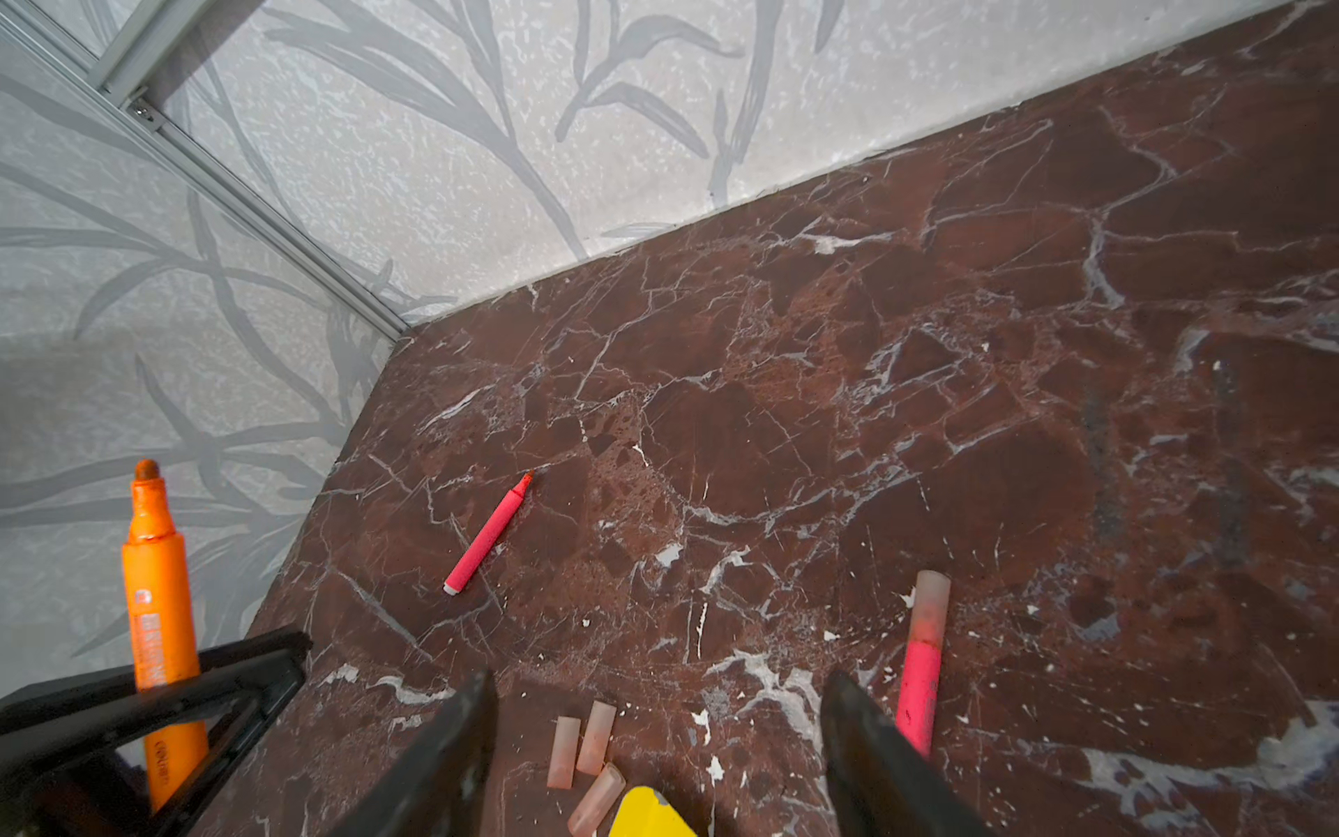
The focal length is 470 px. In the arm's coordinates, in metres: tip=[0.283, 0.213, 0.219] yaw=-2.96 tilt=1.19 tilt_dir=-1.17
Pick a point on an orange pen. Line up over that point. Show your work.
Orange pen: at (155, 545)
Going straight down, the gripper lands at: (841, 764)
Offset right in the picture ~ -0.167 m
Offset up in the picture ~ 0.051 m
Picture right, in the arm's axes = (cos(yaw), sin(yaw)) = (cos(-2.96), sin(-2.96)) = (-0.984, -0.181)
Picture up, in the arm's axes = (-sin(yaw), cos(yaw)) = (0.181, -0.984)
Move = offset right * picture right + offset up * picture up = -0.167 * (-0.984, -0.181) + 0.051 * (0.181, -0.984) = (0.174, -0.020) m
New position = tip + move = (0.283, 0.213) + (0.174, -0.020) = (0.457, 0.193) m
Length of the move = sqrt(0.174**2 + (-0.020)**2) = 0.175 m
Lined up already (within 0.02 m)? 0.175 >= 0.02, so no
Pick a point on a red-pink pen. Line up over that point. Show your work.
Red-pink pen: at (485, 538)
Going straight down, the gripper lands at: (841, 764)
Offset right in the picture ~ -0.268 m
Offset up in the picture ~ 0.169 m
Picture right, in the arm's axes = (cos(yaw), sin(yaw)) = (cos(-2.96), sin(-2.96)) = (-0.984, -0.181)
Picture up, in the arm's axes = (-sin(yaw), cos(yaw)) = (0.181, -0.984)
Move = offset right * picture right + offset up * picture up = -0.268 * (-0.984, -0.181) + 0.169 * (0.181, -0.984) = (0.294, -0.118) m
New position = tip + move = (0.283, 0.213) + (0.294, -0.118) = (0.577, 0.095) m
Length of the move = sqrt(0.294**2 + (-0.118)**2) = 0.317 m
Lined up already (within 0.02 m)? 0.317 >= 0.02, so no
